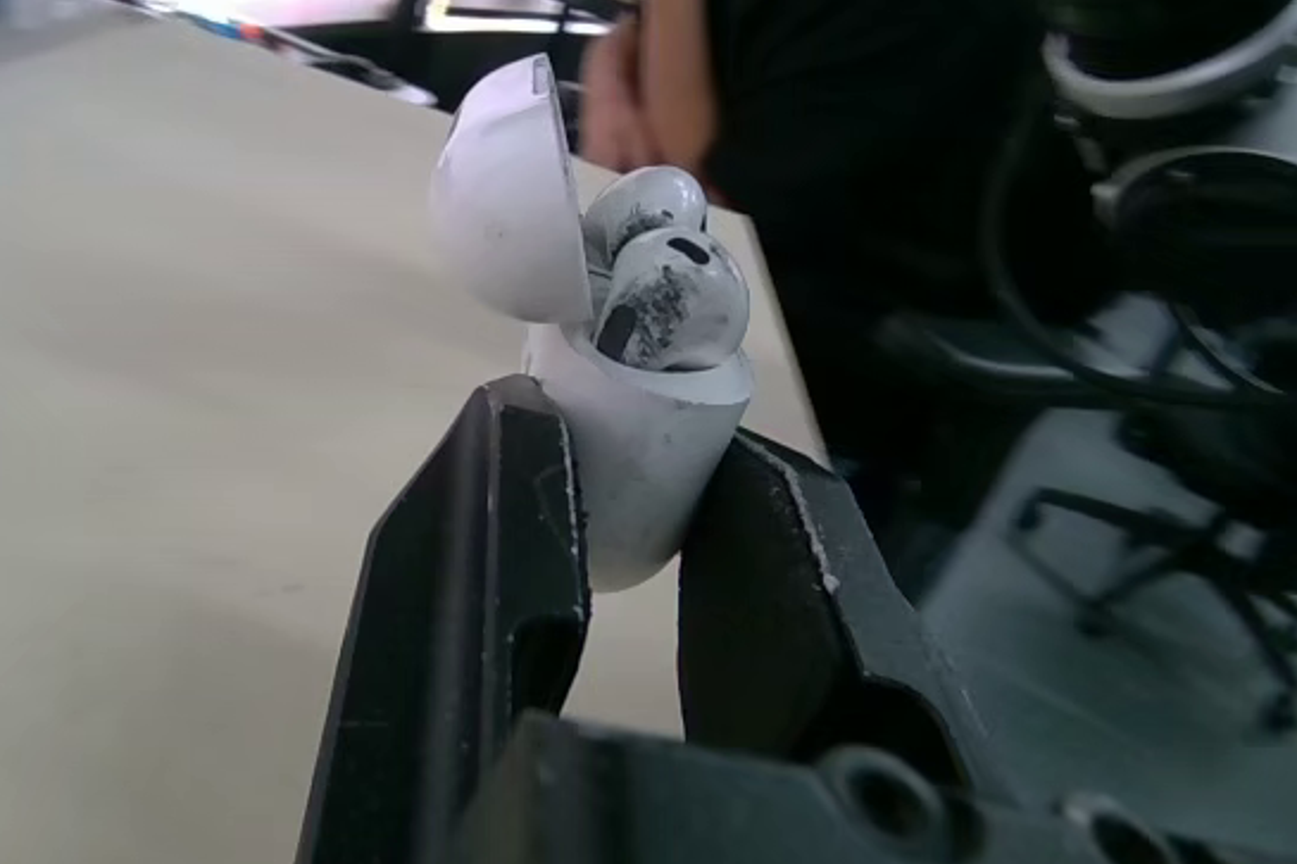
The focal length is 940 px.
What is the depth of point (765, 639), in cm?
7.3
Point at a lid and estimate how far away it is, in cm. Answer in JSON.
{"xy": [505, 213], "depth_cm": 7.3}
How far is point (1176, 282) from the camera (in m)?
0.28
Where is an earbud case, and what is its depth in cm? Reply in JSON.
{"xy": [648, 434], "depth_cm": 7.8}
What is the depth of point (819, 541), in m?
0.07
